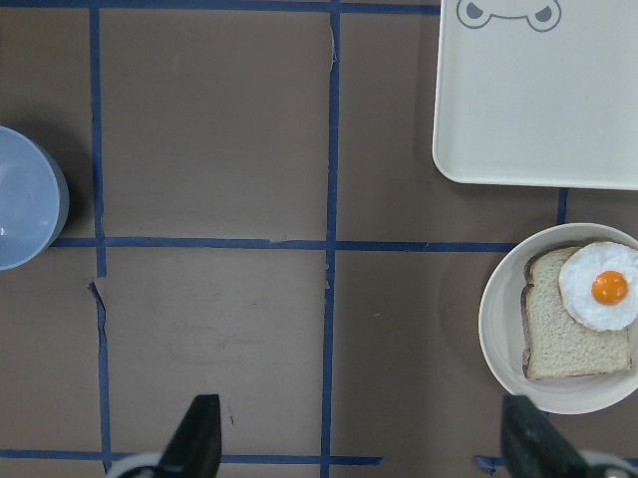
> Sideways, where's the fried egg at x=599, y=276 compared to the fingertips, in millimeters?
Right: 262 millimeters
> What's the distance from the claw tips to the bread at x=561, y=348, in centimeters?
39 centimeters
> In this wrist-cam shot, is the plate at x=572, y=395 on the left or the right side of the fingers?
Right
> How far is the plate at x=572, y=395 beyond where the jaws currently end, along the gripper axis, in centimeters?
31 centimeters
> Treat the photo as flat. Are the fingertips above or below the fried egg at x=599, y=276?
Below
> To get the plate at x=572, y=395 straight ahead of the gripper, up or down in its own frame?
Down
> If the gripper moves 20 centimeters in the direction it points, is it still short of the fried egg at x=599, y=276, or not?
Yes
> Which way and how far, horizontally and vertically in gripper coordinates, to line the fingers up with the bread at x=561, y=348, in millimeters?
Right: 231 millimeters / down: 88 millimeters
